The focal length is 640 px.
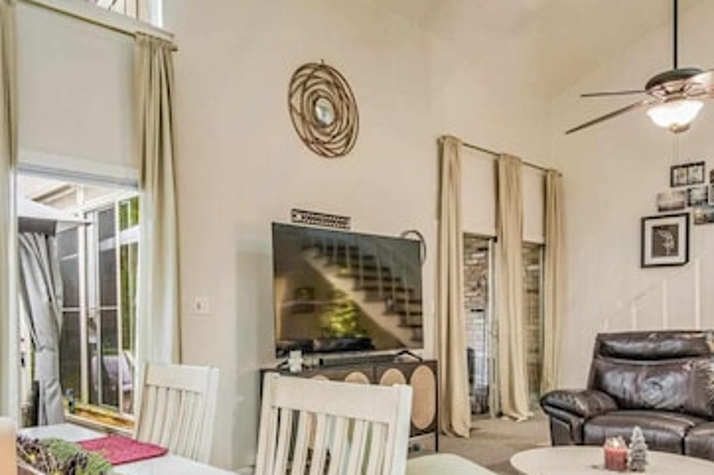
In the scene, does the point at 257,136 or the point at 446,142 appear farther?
the point at 446,142

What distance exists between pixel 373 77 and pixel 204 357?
2.74 meters

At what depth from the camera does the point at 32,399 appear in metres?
3.93

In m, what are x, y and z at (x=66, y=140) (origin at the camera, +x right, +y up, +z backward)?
(-1.56, 0.51, -3.41)

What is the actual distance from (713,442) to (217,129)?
136 inches

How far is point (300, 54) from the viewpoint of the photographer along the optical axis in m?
4.79

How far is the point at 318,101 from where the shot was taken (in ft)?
16.0

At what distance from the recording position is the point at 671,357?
4.55 meters

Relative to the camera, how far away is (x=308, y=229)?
4323 millimetres

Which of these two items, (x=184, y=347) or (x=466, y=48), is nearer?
(x=184, y=347)

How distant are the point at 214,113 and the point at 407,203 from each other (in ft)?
6.63

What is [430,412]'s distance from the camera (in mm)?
4862

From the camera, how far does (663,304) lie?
22.3 feet

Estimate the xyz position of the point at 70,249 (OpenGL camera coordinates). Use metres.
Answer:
(-2.21, -0.09, -4.83)

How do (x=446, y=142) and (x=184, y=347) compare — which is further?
(x=446, y=142)

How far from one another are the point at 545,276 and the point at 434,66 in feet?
8.93

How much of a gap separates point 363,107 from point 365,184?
2.01ft

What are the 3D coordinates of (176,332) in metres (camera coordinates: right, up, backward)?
(-1.04, -0.55, -3.61)

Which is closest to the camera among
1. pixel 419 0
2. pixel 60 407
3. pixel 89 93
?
pixel 89 93

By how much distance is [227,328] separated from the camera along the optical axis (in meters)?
4.09

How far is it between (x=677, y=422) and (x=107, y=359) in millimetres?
3817

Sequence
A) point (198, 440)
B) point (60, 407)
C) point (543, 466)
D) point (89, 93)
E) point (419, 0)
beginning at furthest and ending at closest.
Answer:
1. point (419, 0)
2. point (60, 407)
3. point (89, 93)
4. point (543, 466)
5. point (198, 440)

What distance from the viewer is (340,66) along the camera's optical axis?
5.11m
